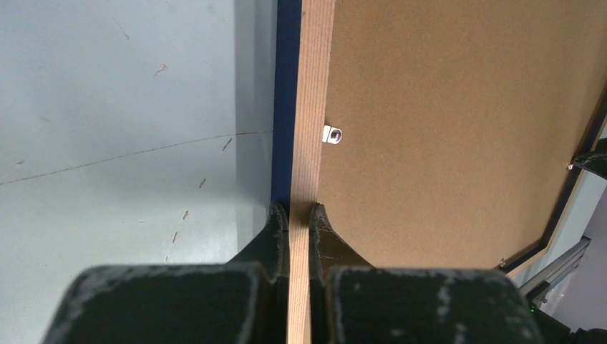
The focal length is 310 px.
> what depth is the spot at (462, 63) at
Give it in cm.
19.0
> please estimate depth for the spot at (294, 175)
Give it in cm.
13.1
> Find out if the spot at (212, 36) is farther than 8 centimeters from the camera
Yes
